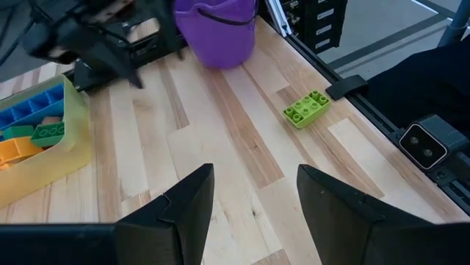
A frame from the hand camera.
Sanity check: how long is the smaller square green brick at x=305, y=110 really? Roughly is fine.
6 centimeters
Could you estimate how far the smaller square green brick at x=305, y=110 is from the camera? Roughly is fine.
34 centimeters
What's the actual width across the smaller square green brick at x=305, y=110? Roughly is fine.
4 centimeters
